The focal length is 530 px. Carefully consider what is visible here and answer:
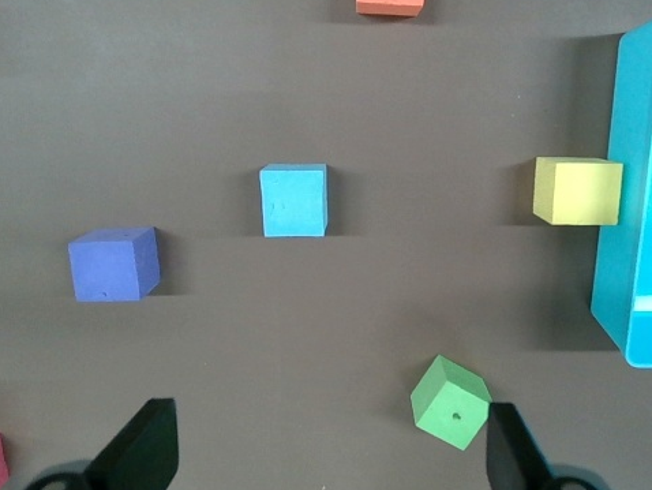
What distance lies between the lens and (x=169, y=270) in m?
0.58

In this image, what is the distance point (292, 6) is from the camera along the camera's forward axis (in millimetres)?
507

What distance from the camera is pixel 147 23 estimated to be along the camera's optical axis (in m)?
0.52

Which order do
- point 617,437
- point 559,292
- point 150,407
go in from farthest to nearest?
point 617,437 > point 559,292 > point 150,407

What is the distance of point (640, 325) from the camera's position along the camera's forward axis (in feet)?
1.78

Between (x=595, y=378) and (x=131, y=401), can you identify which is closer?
(x=595, y=378)

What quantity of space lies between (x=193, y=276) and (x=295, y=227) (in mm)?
149

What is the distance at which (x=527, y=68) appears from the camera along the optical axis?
0.51m

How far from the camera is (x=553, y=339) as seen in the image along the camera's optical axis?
1.899 feet

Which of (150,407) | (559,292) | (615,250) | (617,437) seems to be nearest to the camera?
(150,407)

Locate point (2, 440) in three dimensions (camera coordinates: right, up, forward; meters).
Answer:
(-0.371, -0.224, 0.648)

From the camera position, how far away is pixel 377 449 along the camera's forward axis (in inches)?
24.66

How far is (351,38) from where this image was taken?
51.1cm

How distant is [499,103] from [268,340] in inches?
13.99

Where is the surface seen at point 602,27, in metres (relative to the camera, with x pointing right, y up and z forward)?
(0.275, 0.216, 0.492)

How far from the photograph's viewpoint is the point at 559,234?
0.55 metres

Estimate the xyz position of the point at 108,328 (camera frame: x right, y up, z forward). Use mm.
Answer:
(-238, -91, 605)

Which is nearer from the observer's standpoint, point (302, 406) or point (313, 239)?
point (313, 239)

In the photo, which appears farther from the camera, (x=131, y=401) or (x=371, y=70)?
(x=131, y=401)

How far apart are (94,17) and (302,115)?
0.22 metres

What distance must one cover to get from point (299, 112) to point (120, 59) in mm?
183

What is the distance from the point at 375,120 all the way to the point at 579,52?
0.21m

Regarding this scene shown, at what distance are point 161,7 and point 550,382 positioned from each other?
57.6cm
